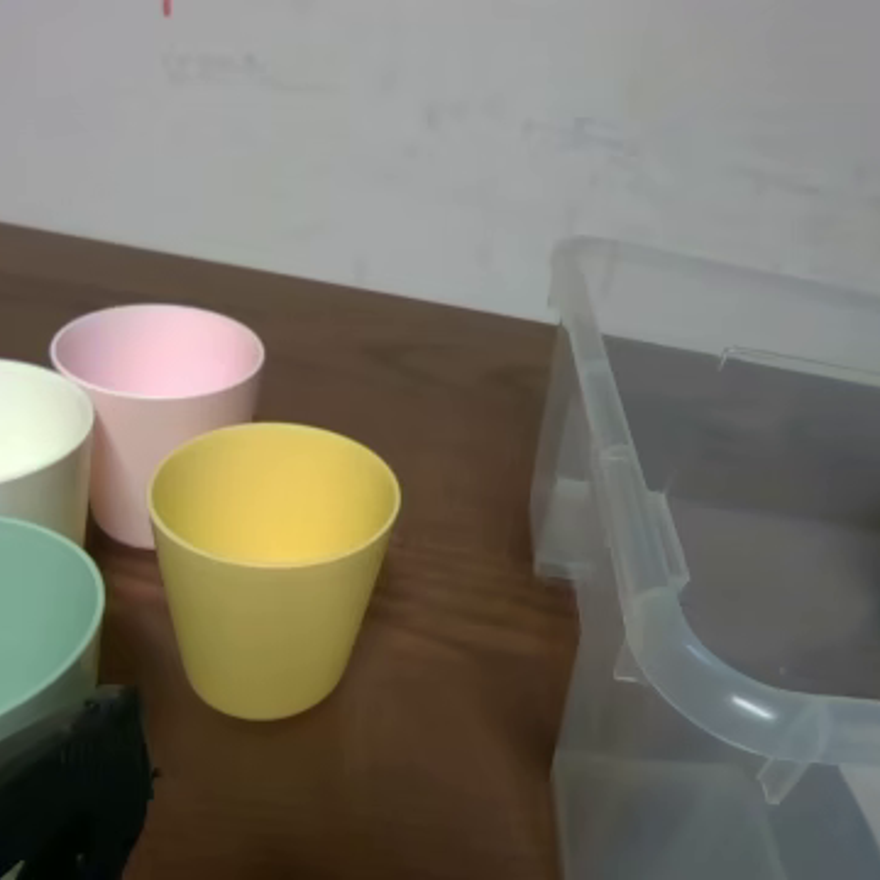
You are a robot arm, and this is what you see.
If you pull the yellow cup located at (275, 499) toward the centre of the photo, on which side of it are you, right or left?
Right.

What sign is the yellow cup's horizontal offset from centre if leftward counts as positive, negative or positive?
Positive.

